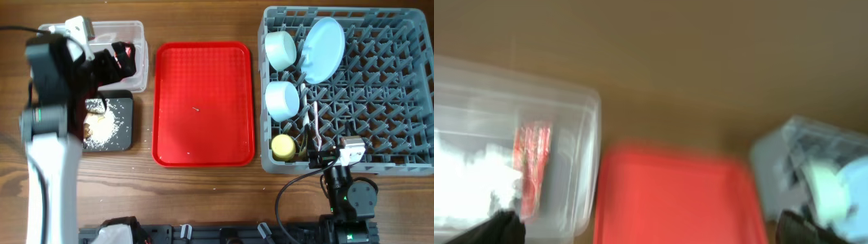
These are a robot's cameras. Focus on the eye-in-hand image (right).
What distance is the wrapper near [533, 167] from the camera at? (in cm) Answer in JSON. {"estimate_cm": 37.8}
Which is closest to the camera between point [447, 5] and point [517, 203]? Answer in JSON. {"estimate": "point [517, 203]"}
From the camera's point of view, which is nearer: point [495, 165] or point [670, 143]? Answer in JSON. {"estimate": "point [495, 165]"}
